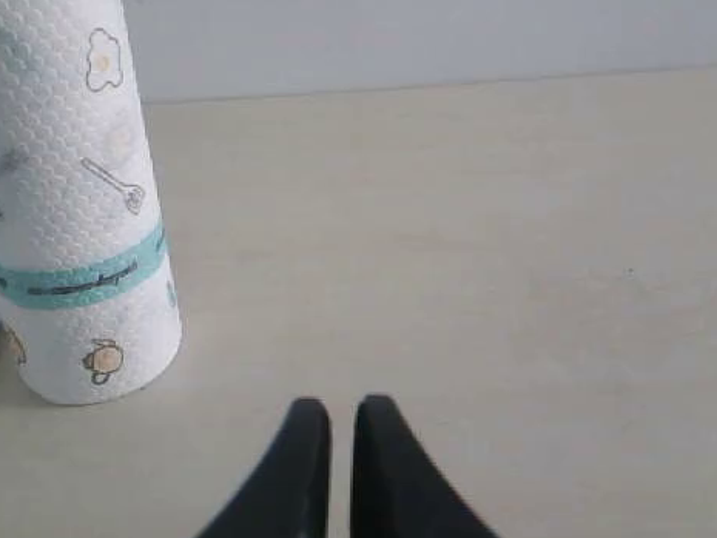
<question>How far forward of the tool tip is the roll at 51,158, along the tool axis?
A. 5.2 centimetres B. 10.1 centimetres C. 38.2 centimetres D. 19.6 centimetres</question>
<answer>D. 19.6 centimetres</answer>
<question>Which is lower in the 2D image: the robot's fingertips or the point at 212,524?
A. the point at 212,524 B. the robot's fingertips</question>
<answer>A. the point at 212,524</answer>
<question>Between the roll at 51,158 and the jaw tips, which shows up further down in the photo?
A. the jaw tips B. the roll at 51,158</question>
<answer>A. the jaw tips</answer>
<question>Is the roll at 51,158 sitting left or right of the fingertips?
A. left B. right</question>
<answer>A. left</answer>
